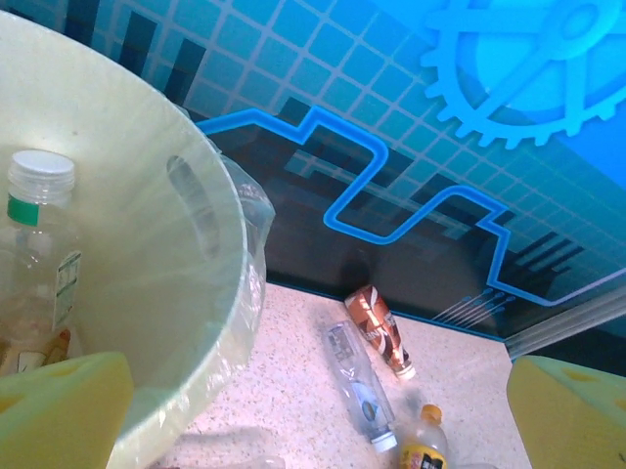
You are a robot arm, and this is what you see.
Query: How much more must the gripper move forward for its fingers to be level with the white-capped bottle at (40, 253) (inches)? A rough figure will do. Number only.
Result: 7
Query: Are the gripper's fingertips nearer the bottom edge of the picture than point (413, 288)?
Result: yes
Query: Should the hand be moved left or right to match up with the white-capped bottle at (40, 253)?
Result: left
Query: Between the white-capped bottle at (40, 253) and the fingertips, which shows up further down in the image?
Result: the fingertips
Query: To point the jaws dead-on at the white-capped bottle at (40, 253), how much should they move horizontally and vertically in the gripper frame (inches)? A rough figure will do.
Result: 9 left, 3 down
